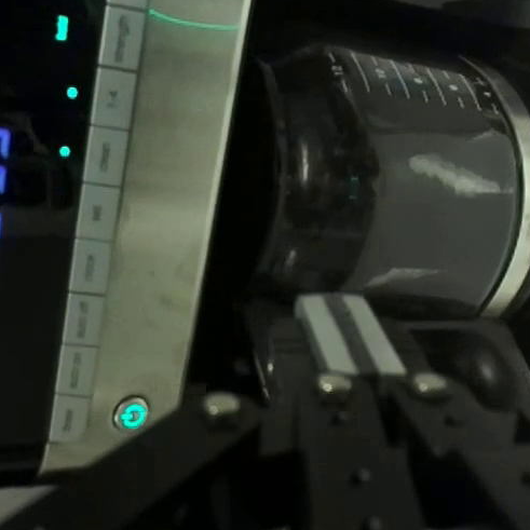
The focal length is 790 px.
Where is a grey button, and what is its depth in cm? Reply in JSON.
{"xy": [124, 23], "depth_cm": 21.4}
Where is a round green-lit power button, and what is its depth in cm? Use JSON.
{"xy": [133, 408], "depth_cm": 25.0}
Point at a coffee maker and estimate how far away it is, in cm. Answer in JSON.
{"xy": [133, 114], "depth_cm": 22.2}
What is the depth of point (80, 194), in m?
0.222
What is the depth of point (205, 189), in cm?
23.9
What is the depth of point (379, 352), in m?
0.145
